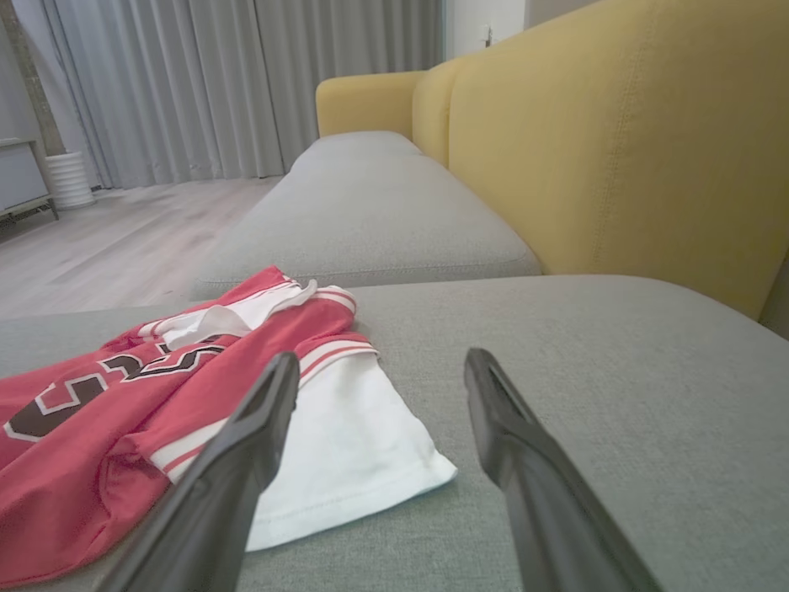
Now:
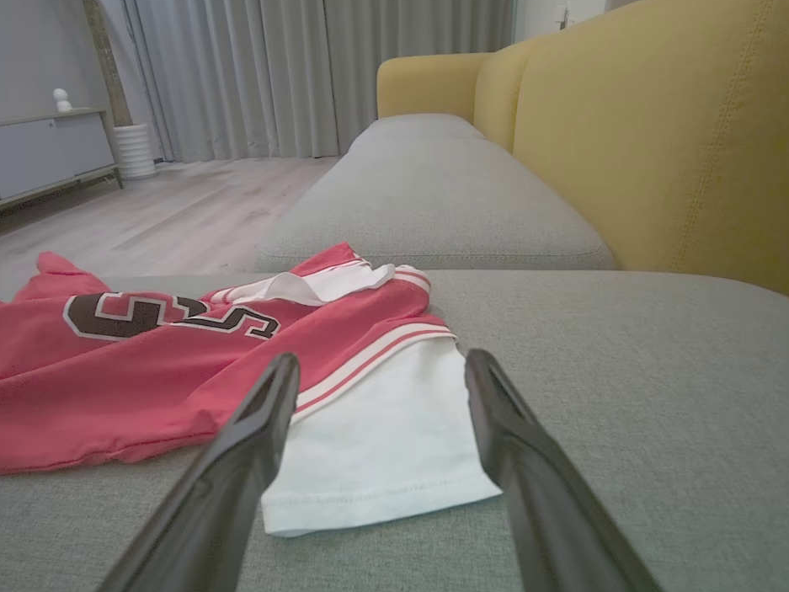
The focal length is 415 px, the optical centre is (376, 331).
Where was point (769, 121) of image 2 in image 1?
[659, 130]
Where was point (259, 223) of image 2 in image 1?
[205, 247]
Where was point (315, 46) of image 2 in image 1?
[252, 68]
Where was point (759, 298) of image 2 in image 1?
[659, 293]
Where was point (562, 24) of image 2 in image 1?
[487, 43]
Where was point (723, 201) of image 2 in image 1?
[627, 205]
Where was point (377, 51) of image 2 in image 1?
[315, 72]
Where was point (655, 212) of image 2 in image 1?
[570, 218]
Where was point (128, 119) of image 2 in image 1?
[61, 147]
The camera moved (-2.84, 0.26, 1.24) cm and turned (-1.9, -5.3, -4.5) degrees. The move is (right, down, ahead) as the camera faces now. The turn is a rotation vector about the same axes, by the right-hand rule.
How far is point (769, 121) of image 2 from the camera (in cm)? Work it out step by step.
In image 1: (659, 130)
Lens distortion: too large to triangulate
Depth by eye ≈ 42.8 cm
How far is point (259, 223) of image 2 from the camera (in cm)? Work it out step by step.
In image 1: (205, 247)
Lens distortion: small
Without the rotation = (205, 247) rotated by (1.9, 5.3, 4.5) degrees = (255, 224)
Disparity in x = 255 - 259 = -4 px, too small to triangulate
Depth by eye ≈ 190.8 cm
